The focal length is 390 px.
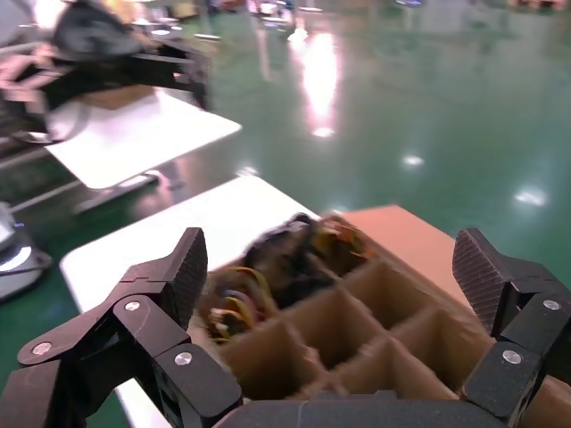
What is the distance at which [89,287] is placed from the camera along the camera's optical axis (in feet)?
2.880

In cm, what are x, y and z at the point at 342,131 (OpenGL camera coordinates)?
(37.8, 54.6, -257.2)

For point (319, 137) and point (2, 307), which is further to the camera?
point (319, 137)

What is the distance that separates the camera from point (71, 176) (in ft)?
7.919

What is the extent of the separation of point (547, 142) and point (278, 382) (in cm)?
234.8

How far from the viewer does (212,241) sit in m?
0.971

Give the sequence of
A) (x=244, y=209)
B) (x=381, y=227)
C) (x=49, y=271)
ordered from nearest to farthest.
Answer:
(x=381, y=227), (x=244, y=209), (x=49, y=271)

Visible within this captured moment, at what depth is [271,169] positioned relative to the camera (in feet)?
7.516

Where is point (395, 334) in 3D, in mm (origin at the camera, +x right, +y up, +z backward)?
(119, -131, -413)

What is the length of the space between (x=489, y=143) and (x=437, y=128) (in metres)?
0.336

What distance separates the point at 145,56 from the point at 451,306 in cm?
40.4

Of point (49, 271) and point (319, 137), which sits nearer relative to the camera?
point (49, 271)

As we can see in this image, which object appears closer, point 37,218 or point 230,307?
point 230,307

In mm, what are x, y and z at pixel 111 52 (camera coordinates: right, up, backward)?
(-151, 142, -347)

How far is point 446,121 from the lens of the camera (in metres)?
2.504

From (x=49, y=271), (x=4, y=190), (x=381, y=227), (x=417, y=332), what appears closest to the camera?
(x=417, y=332)

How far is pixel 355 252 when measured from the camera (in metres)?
0.524

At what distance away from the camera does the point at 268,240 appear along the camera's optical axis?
1.710ft

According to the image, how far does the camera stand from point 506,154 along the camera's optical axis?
210.7 cm

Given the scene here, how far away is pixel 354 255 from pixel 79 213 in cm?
202.5

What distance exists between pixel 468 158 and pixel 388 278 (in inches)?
74.90

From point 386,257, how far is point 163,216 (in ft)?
2.420

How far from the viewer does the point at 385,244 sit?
0.510 m
